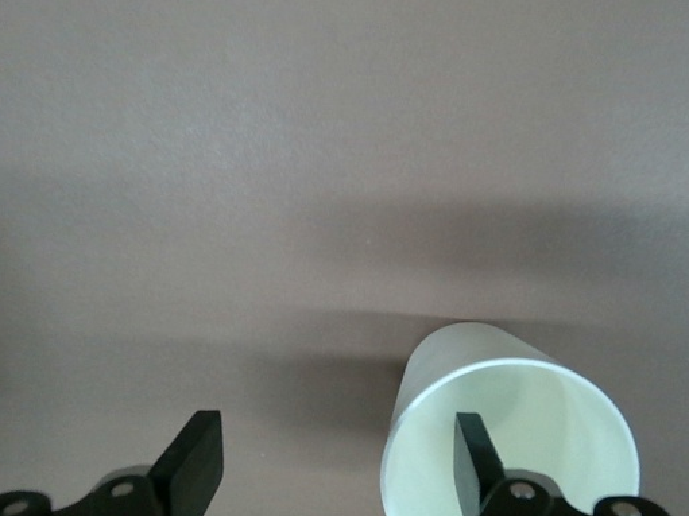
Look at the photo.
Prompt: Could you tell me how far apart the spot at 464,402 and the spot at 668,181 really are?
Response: Somewhere around 0.131 metres.

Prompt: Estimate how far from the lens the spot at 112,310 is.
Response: The spot at 112,310 sits about 0.243 metres away.

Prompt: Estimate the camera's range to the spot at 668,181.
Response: I'd say 0.217 metres.

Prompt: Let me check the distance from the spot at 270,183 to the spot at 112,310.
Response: Roughly 0.093 metres.

